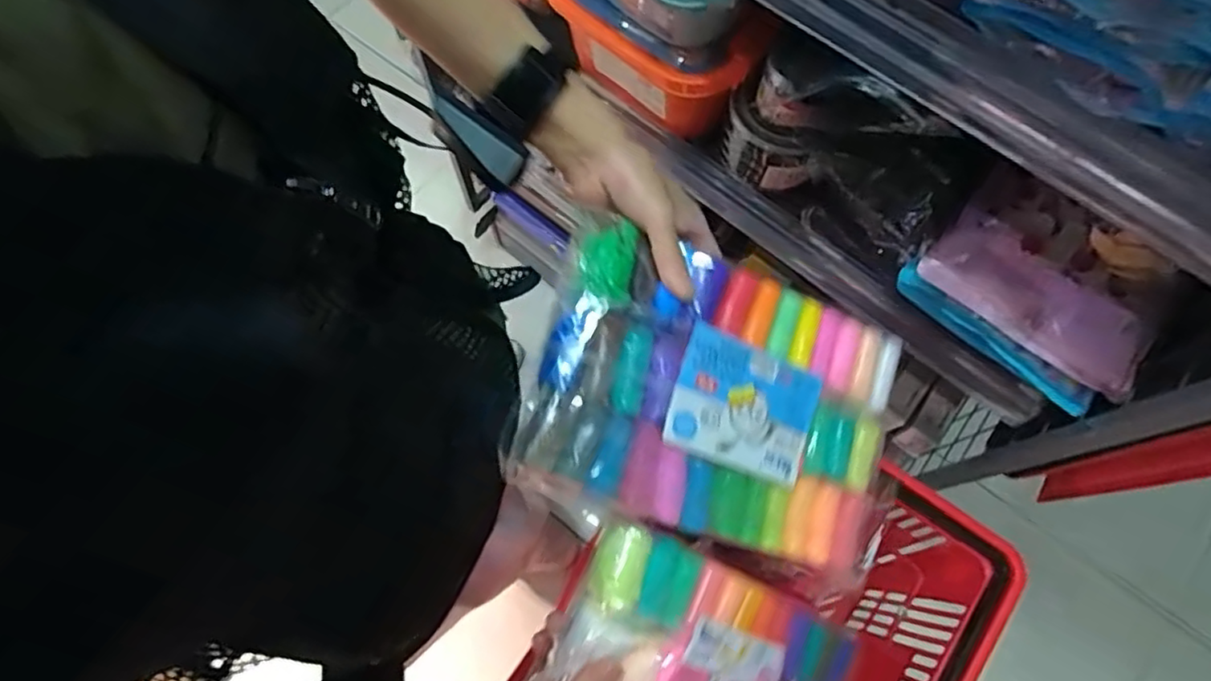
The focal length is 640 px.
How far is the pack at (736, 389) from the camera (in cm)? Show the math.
Edge pixels: (544, 344), (882, 441)
True size ≈ 24.5 cm
Size in pixels = √((882 − 544)² + (441 − 344)²) = 352 px
Distance from the camera = focal length × true size / size in pixels = 640 × 24.5 / 352 = 44.5 cm
